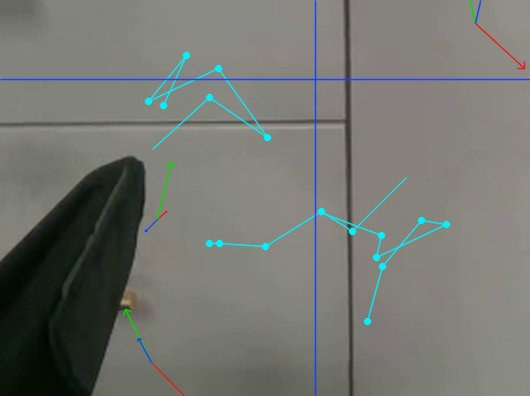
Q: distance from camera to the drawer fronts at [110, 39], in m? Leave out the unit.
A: 0.264
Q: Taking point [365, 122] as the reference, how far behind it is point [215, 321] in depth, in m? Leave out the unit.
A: 0.134
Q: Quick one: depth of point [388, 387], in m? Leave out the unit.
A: 0.477
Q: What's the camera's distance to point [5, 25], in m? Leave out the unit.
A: 0.264
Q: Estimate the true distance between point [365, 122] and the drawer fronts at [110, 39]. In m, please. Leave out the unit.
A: 0.116
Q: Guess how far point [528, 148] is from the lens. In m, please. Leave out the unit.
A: 0.287
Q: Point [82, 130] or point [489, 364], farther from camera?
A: point [489, 364]
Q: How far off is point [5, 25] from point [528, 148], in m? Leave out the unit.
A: 0.238
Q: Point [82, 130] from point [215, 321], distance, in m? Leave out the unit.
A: 0.170
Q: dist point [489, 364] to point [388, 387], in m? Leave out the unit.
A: 0.081
